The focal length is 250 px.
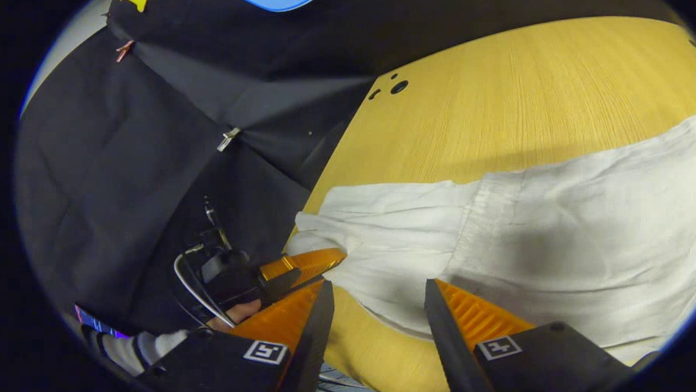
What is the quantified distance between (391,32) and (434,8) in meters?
0.135

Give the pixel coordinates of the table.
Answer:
(511,91)

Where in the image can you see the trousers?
[571, 228]

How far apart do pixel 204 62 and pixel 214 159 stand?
0.455 m

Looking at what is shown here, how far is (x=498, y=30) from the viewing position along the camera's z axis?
0.358 metres

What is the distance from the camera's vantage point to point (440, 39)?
0.453 meters

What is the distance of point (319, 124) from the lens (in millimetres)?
827

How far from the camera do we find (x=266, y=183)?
975 millimetres

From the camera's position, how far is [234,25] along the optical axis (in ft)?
1.586

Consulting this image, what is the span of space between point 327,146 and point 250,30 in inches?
21.65

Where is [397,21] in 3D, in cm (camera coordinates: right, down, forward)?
(10.5, -46.6, 43.0)

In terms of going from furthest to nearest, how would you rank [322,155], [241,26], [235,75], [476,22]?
1. [322,155]
2. [235,75]
3. [241,26]
4. [476,22]

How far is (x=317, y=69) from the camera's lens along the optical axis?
657 millimetres

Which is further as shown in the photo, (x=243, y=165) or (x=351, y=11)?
(x=243, y=165)

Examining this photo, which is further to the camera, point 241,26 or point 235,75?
point 235,75

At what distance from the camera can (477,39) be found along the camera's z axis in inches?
15.98

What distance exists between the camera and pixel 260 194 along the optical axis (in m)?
0.991

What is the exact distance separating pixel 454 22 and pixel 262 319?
2.152 ft

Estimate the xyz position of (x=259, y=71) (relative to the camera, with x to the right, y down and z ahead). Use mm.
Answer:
(-305, -453, 669)
